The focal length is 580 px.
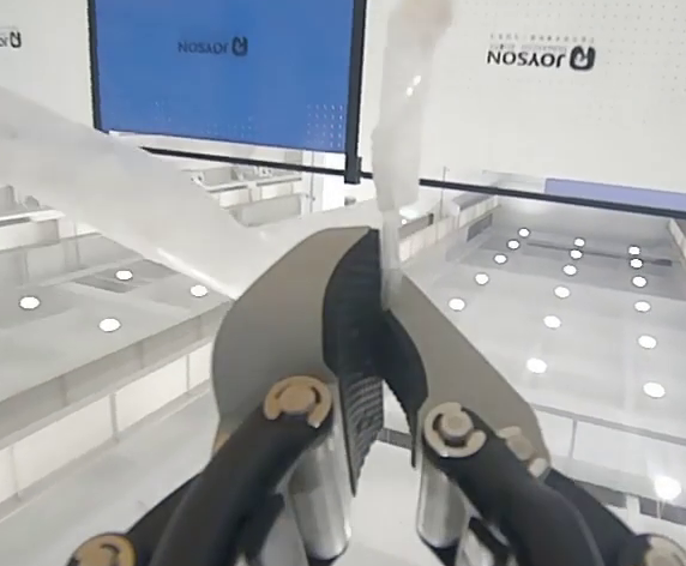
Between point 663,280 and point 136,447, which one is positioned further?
point 663,280

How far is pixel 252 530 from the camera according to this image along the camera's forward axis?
77mm

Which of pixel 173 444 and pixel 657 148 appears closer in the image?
pixel 657 148

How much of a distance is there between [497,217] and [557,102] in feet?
22.080

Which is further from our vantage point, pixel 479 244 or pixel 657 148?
pixel 479 244

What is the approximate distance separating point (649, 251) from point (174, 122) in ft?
24.113

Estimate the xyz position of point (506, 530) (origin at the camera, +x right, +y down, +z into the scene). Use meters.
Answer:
(0.022, 0.033, 0.075)

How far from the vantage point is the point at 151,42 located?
2708 mm

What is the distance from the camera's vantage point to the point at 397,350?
0.112m

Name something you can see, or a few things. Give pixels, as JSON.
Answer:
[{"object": "clear tape strip", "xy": [16, 124]}]

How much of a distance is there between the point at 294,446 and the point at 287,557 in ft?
0.058

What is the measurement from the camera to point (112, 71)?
111.59 inches

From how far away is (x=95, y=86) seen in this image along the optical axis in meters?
2.895

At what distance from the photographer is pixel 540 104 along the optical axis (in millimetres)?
2082

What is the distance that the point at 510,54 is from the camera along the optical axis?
208.3 cm

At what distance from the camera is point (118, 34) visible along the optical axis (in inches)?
109.05

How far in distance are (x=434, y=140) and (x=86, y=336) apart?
18.312 feet

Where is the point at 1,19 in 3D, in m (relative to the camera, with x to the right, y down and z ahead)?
(-1.800, -1.388, 3.036)
